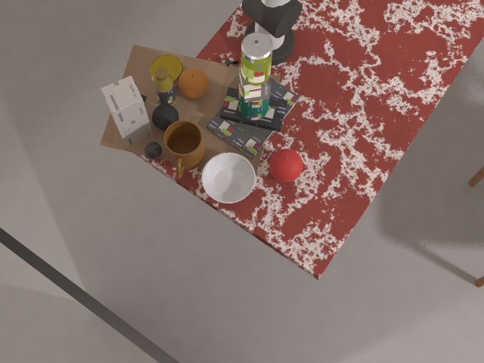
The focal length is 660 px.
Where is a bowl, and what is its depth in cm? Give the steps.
Location: (228, 178)
Opposite edges: (202, 178), (255, 178)
Size in pixels = 255 - 202 = 53 px
True size ~ 12.8 cm
Distance from the camera = focal length * true size / size in pixels = 660 * 12.8 / 53 = 159.4 cm
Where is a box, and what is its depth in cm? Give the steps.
Location: (128, 110)
Opposite edges: (112, 117), (144, 104)
Size in pixels = sqrt((144 - 112)**2 + (117 - 104)**2) = 35 px
True size ~ 7.6 cm
Distance from the camera = focal length * true size / size in pixels = 660 * 7.6 / 35 = 143.3 cm
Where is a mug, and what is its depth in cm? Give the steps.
Location: (184, 143)
Opposite edges: (178, 121), (191, 169)
Size in pixels = sqrt((191 - 178)**2 + (169 - 121)**2) = 50 px
True size ~ 12.2 cm
Distance from the camera = focal length * true size / size in pixels = 660 * 12.2 / 50 = 161.0 cm
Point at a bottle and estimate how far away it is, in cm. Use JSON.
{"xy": [164, 87], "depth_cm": 158.6}
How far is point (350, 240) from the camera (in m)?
2.414
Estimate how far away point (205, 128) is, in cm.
166.6
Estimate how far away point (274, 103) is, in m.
1.651
